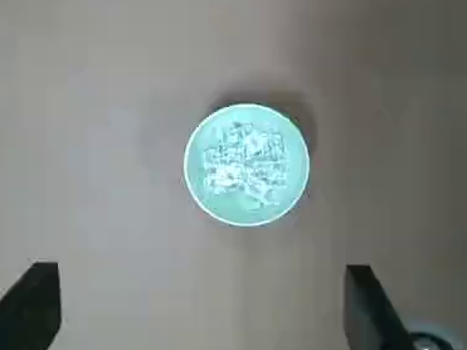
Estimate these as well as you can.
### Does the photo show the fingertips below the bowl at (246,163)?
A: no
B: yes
B

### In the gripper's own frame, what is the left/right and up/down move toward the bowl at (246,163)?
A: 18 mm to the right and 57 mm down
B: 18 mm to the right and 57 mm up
A

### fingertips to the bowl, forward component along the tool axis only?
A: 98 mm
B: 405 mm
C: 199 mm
B

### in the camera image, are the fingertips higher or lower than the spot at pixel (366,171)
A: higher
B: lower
B

